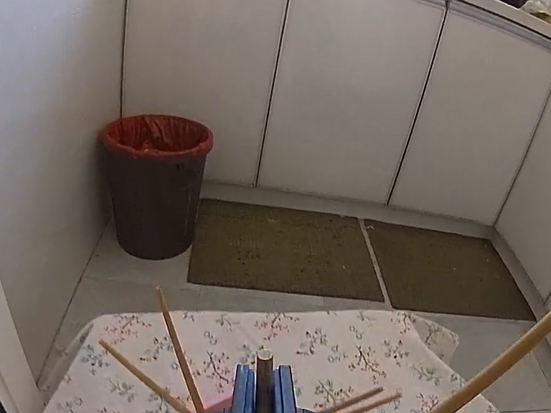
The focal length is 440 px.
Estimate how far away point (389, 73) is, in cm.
104.8
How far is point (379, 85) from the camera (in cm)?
107.2
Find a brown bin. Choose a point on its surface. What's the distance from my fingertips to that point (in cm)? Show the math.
Where the fingertips would meet: pixel (265, 387), depth ≈ 13.1 cm
Brown bin: pixel (157, 187), depth ≈ 94.8 cm
Ahead = object depth - fingertip depth = 94.8 - 13.1 = 81.7 cm
Right of the fingertips ≈ -24.0 cm
Down from the fingertips ≈ -22.1 cm
Straight-line distance = sqrt(ahead^2 + right^2 + down^2) = sqrt(81.7^2 + (-24.0)^2 + (-22.1)^2) = 88.0 cm
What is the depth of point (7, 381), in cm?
39.1
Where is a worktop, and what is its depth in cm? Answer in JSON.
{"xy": [360, 370], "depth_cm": 57.0}
